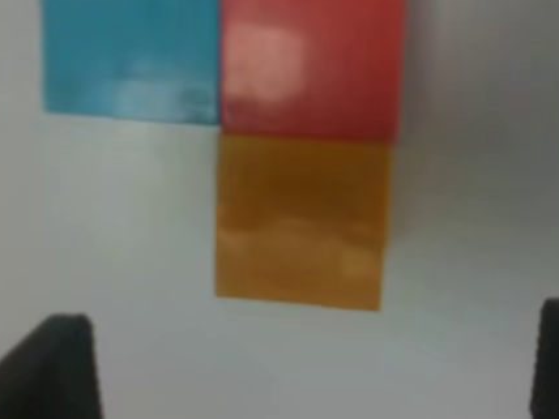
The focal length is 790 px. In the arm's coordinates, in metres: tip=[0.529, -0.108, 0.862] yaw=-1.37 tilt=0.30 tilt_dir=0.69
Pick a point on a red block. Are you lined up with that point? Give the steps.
Red block: at (311, 46)
Where the gripper would land: (324, 234)
Offset right in the image ~ -0.003 m
Offset up in the image ~ 0.045 m
Image right, in the arm's axes = (cos(yaw), sin(yaw)) = (cos(-1.37), sin(-1.37)) = (0.199, -0.980)
Image up, in the arm's axes = (-sin(yaw), cos(yaw)) = (0.980, 0.199)
Move = offset right * image right + offset up * image up = -0.003 * (0.199, -0.980) + 0.045 * (0.980, 0.199) = (0.044, 0.012) m
Goal = tip + move = (0.529, -0.108) + (0.044, 0.012) = (0.573, -0.096) m
Length of the move = sqrt(0.044**2 + 0.012**2) = 0.046 m
Lined up (within 0.02 m)? 0.046 >= 0.02, so no
